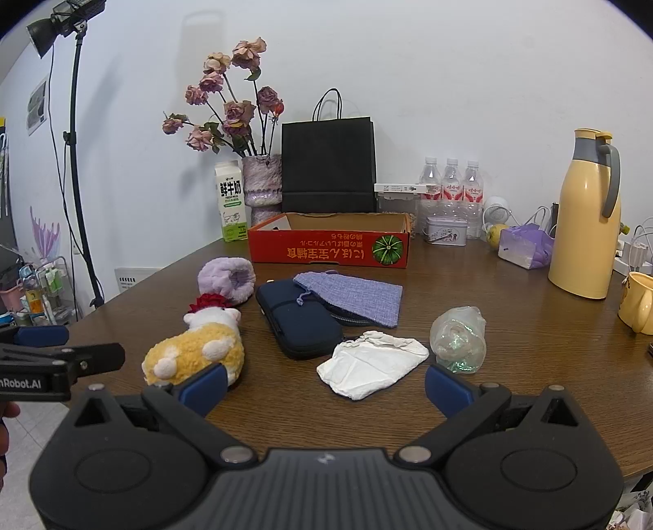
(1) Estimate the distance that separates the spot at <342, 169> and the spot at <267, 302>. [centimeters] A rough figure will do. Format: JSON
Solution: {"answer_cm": 51}
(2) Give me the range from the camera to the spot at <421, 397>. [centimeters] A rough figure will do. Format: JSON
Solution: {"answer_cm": 26}
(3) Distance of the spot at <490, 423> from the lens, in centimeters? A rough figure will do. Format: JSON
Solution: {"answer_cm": 7}
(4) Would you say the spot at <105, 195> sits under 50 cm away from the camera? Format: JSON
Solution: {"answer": false}
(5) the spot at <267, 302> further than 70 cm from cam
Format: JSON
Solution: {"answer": false}
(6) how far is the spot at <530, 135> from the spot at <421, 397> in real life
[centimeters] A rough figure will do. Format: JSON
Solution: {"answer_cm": 86}
